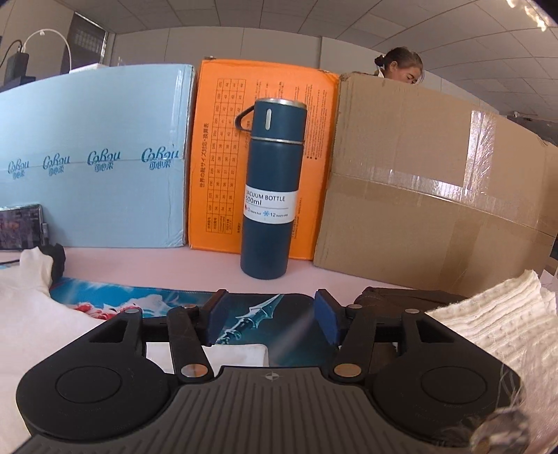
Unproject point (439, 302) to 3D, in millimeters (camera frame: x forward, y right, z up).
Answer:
(252, 200, -83)

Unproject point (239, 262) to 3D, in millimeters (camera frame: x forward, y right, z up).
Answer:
(371, -43, -43)

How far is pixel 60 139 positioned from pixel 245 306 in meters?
0.352

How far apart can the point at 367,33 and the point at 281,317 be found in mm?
3882

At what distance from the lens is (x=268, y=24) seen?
2.839 metres

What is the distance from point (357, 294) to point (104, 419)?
12.67 inches

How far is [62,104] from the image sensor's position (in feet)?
0.829

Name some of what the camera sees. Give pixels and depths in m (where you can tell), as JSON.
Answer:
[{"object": "knitted cream textile", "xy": [502, 328]}, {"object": "orange box", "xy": [223, 157], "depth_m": 0.346}, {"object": "smooth dark-blue vacuum bottle", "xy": [270, 196], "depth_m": 0.294}]

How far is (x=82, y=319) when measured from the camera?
0.189m

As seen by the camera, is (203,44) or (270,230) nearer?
(270,230)

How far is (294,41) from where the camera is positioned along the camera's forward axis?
3.106 metres

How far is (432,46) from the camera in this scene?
2.325 meters

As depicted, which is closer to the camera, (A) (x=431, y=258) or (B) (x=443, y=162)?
(B) (x=443, y=162)

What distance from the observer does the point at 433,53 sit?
98.61 inches

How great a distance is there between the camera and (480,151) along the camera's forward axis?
0.248 metres

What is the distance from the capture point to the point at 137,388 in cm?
4.6

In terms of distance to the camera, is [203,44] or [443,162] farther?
[203,44]

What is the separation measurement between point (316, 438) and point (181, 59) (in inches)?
164.52
